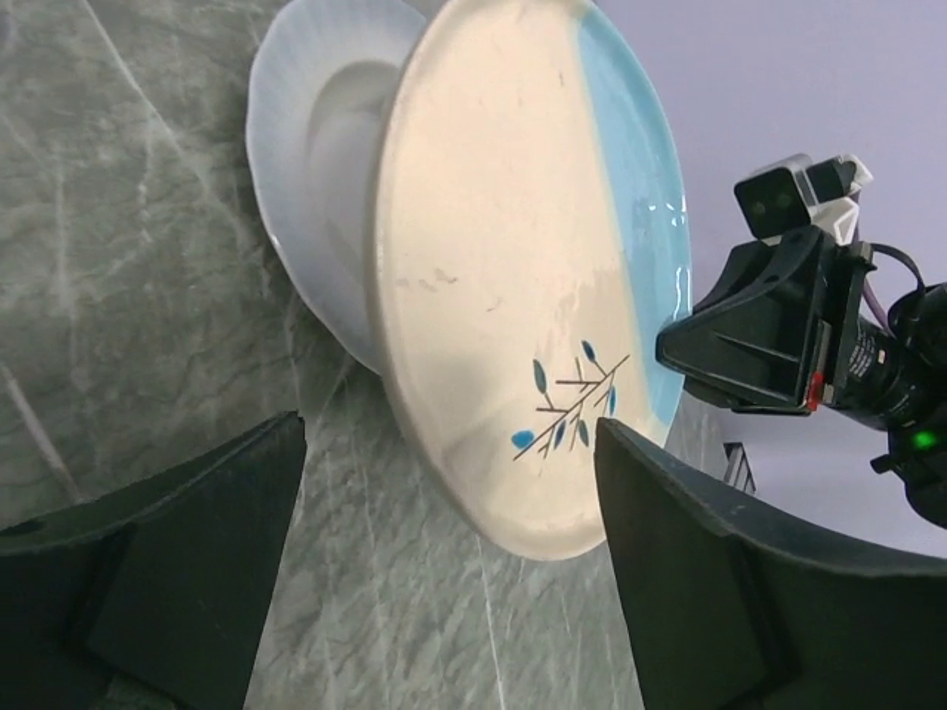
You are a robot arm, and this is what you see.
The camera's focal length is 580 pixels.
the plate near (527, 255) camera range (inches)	7.7
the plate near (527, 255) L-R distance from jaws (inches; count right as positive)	0.9
